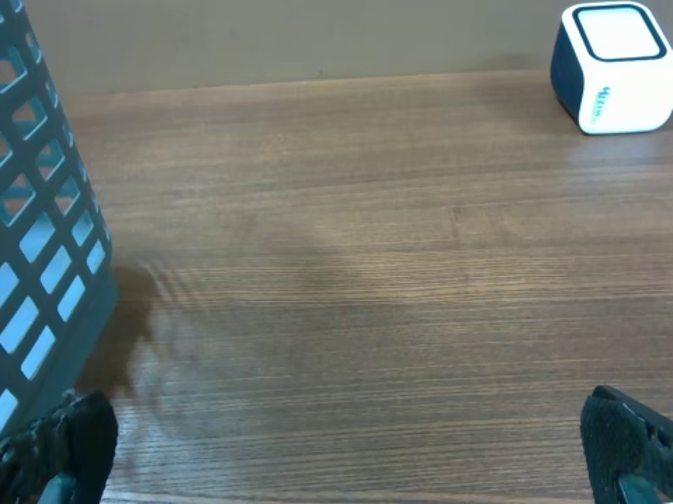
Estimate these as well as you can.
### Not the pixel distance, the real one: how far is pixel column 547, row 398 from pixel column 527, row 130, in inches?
11.9 inches

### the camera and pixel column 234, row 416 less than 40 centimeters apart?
yes

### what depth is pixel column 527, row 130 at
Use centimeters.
45.2 centimeters

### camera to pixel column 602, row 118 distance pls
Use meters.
0.424 meters

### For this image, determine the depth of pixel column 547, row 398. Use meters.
0.243 meters

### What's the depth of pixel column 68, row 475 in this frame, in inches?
3.2 inches

